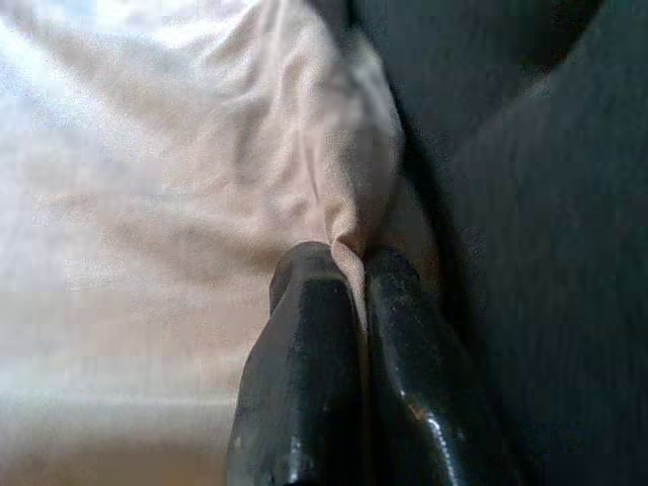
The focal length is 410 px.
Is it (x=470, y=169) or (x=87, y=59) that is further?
(x=87, y=59)

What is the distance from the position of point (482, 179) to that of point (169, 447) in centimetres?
10.3

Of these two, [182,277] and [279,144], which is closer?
[182,277]

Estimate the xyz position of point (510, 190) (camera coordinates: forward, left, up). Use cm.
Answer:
(10.9, -5.1, 1.2)

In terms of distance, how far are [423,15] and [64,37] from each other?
14.0 centimetres

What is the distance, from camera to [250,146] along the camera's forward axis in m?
0.129

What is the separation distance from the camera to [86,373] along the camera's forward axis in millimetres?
85

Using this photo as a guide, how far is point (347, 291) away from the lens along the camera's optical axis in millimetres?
71

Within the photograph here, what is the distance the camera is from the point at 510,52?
11.6 cm

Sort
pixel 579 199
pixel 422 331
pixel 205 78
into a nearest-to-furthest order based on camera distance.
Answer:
1. pixel 422 331
2. pixel 579 199
3. pixel 205 78

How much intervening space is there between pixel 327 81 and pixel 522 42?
5.7cm

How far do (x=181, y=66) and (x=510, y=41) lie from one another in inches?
4.49

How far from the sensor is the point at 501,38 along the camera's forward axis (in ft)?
0.390

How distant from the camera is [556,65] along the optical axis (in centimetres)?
10.1

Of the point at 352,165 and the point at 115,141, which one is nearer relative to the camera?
the point at 352,165

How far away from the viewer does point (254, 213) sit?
0.113 meters

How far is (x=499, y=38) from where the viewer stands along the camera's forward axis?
0.119 m

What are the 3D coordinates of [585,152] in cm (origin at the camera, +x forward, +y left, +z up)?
(9.0, -5.9, 1.9)

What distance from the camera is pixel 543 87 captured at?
105 mm

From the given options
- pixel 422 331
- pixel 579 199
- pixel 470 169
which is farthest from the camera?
pixel 470 169

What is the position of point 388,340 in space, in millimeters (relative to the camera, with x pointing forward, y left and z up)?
(62, -10, -16)

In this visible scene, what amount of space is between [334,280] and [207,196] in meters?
0.060

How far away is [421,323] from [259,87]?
0.109 meters
